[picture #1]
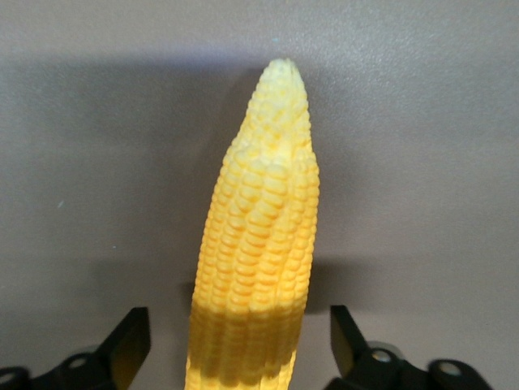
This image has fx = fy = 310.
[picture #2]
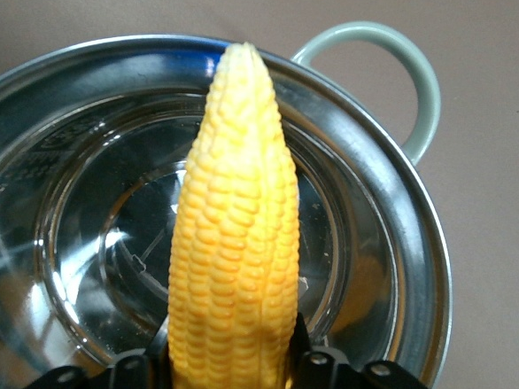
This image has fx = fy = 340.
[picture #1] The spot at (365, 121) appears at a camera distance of 132 millimetres.
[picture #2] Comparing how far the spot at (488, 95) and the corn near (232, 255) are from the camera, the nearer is the corn near (232, 255).
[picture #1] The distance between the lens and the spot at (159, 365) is 175 millimetres.
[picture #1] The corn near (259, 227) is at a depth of 102 millimetres.
